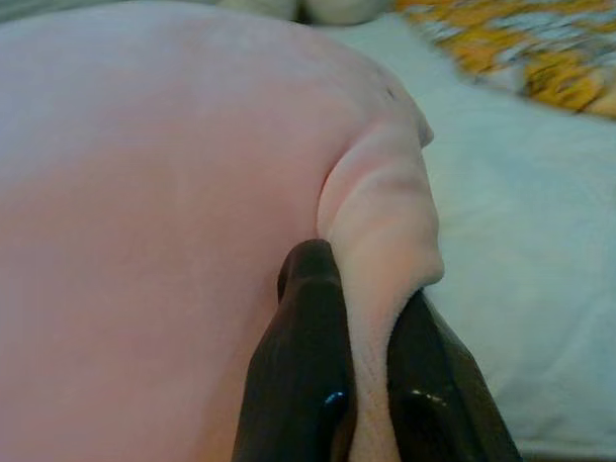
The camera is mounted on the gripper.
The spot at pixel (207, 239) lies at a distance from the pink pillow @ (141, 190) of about 0.022 m.
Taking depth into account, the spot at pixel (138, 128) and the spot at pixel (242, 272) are 0.055 m apart.
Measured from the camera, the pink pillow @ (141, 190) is 0.107 m away.
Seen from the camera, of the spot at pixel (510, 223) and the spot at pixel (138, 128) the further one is the spot at pixel (510, 223).
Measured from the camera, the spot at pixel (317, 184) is 0.112 m away.
